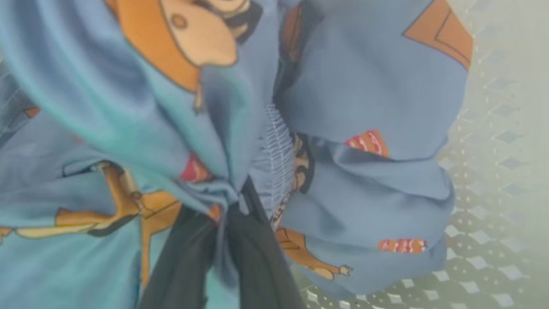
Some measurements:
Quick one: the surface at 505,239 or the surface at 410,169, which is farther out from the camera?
the surface at 505,239
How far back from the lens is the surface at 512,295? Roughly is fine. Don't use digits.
one hundred sixty-one millimetres
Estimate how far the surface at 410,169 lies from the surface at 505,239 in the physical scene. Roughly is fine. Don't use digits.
seventy-nine millimetres
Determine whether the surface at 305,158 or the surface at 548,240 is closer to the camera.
the surface at 305,158
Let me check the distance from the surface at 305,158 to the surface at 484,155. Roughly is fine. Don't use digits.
ninety-seven millimetres
